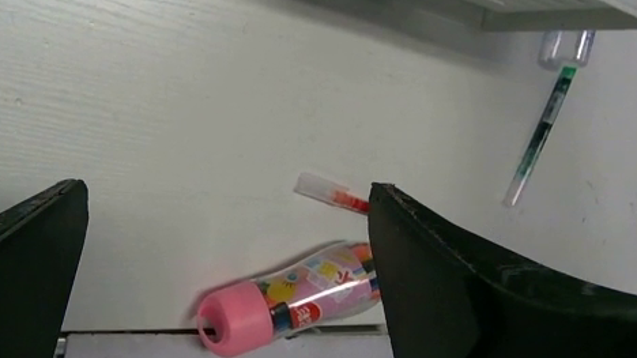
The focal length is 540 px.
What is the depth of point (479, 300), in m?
0.08
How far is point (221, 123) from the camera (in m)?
0.34
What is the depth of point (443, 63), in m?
0.42
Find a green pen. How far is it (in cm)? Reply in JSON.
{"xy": [568, 71], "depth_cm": 48.8}
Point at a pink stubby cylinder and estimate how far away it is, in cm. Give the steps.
Pixel: (328, 286)
Opposite edges: (277, 270), (298, 329)
Apparent span = sqrt((298 - 277)^2 + (329 - 270)^2) = 63 px
Real span ≈ 4.0 cm
Distance = focal length * real span / apparent span = 540 * 4.0 / 63 = 34.3 cm
